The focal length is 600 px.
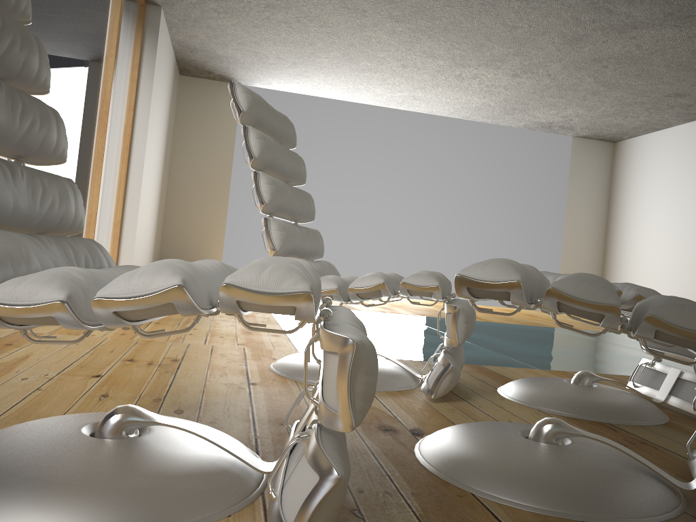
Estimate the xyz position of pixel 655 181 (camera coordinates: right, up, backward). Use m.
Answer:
(3.87, 0.77, -7.58)

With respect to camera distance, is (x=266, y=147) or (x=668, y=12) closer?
(x=266, y=147)

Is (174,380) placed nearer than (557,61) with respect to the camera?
Yes

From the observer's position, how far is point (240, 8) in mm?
5128

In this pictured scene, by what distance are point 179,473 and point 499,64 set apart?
18.3 ft

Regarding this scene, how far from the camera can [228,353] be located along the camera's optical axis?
7.62 feet

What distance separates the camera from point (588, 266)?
839cm

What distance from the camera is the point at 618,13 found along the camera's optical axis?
4.49m

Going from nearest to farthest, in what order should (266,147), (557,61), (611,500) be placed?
(611,500) → (266,147) → (557,61)

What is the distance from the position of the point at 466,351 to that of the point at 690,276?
4.98 meters

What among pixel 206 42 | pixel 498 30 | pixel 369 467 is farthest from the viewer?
pixel 206 42

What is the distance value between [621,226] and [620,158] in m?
0.96

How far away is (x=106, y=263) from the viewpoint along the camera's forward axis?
1.22m

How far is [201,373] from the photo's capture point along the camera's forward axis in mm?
1911

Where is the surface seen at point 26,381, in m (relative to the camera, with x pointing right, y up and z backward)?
(-0.84, -0.36, -1.58)

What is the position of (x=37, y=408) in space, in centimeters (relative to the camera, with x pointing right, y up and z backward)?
(-70, -37, -136)

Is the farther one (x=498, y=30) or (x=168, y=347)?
(x=498, y=30)

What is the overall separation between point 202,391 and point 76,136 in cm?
242

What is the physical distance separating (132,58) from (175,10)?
27.1 inches

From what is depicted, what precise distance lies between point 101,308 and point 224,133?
6892 millimetres

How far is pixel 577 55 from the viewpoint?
5.40m

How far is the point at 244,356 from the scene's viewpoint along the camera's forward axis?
7.54 feet

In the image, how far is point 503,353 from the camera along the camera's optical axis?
10.4 feet
